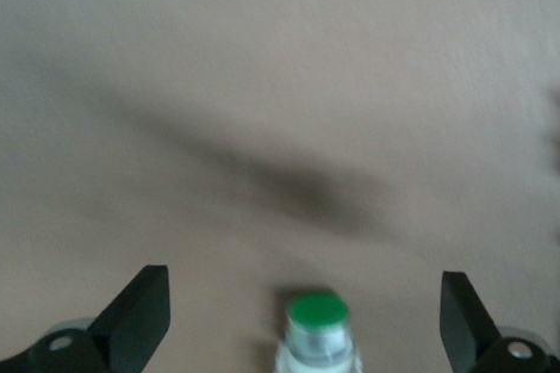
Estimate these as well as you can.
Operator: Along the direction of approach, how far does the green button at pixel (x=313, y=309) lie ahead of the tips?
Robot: about 3.0 cm
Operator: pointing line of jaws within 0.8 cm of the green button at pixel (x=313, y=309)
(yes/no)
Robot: no
